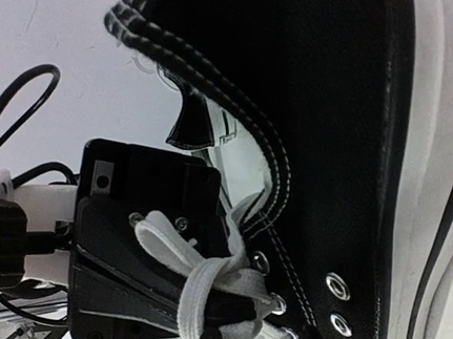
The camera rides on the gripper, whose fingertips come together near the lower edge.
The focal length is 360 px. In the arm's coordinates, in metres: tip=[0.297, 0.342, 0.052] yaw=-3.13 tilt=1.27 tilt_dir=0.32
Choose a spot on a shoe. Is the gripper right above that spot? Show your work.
Shoe: at (330, 40)
Spot straight below the gripper: (327, 318)
Offset right in the picture ≈ -0.019 m
Offset up in the picture ≈ 0.075 m
Picture right, in the arm's axes = (cos(yaw), sin(yaw)) = (cos(-3.13), sin(-3.13)) = (-1.000, -0.012)
Picture up, in the arm's axes = (-sin(yaw), cos(yaw)) = (0.012, -1.000)
Move = offset right × picture right + offset up × picture up = -0.019 × (-1.000, -0.012) + 0.075 × (0.012, -1.000) = (0.020, -0.075) m
Goal = tip + move = (0.297, 0.342) + (0.020, -0.075) = (0.317, 0.267) m
Distance to move = √(0.020² + (-0.075)²) = 0.078 m
Lined up (within 0.02 m)? 0.078 ≥ 0.02, so no
